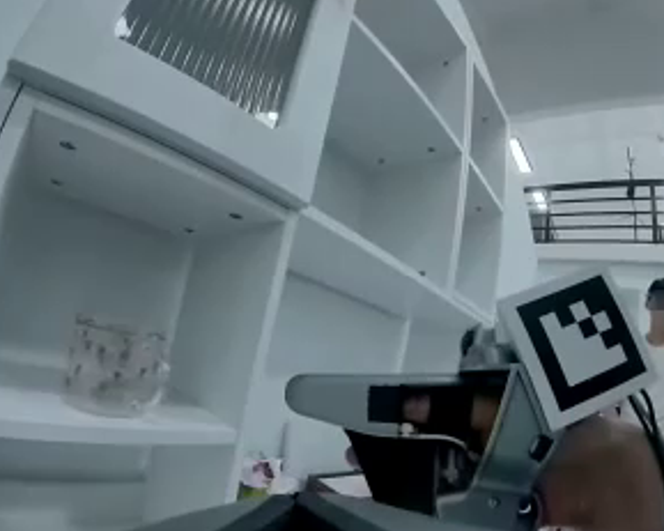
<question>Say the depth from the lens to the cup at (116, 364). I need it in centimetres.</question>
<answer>About 25.5 centimetres.</answer>
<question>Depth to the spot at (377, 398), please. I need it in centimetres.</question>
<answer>About 17.1 centimetres.</answer>
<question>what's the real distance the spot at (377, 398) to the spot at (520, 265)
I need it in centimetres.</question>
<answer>About 208.4 centimetres.</answer>
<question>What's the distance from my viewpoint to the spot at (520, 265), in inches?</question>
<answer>About 76.9 inches.</answer>
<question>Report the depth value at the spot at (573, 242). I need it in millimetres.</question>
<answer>About 4158 millimetres.</answer>
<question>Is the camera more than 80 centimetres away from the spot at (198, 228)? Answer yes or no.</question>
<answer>No.</answer>
